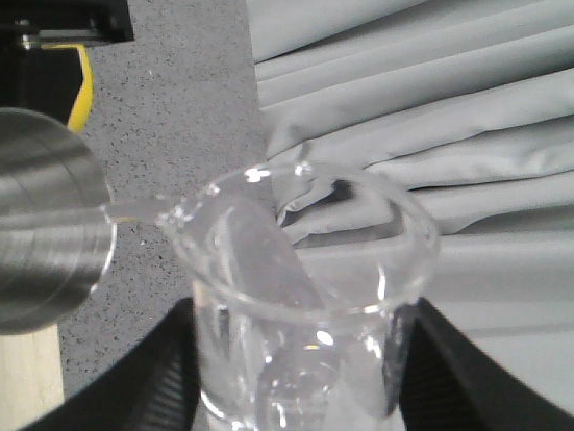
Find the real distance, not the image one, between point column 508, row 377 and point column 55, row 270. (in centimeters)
9.4
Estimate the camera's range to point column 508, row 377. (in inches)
3.2
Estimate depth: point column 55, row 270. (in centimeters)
11.7
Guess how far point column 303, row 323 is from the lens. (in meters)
0.087
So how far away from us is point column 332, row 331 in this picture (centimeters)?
9.0
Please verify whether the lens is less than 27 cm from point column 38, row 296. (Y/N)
Y
